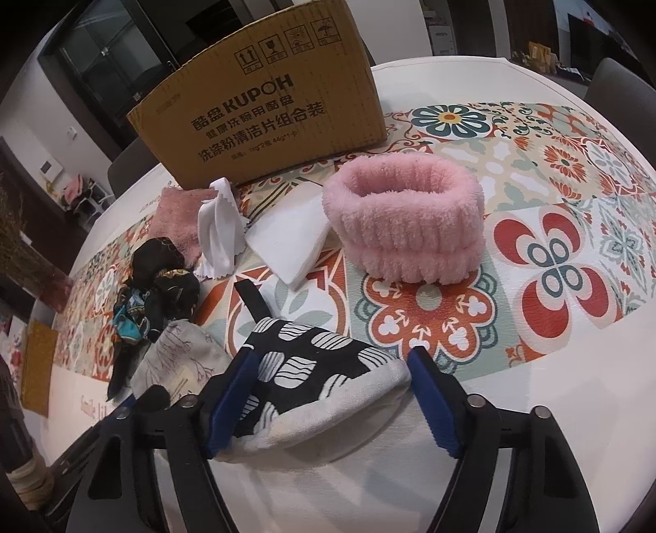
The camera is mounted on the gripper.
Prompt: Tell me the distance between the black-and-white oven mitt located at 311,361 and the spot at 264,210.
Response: 16.3 cm

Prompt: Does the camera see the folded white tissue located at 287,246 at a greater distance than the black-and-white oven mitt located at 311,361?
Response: yes

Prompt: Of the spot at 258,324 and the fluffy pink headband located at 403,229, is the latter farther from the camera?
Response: no

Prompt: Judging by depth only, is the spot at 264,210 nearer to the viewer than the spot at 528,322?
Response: no

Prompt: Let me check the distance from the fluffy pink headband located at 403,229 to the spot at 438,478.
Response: 12.2 cm

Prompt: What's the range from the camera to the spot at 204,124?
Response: 17.8 cm

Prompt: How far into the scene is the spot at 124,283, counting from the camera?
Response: 20.5 cm

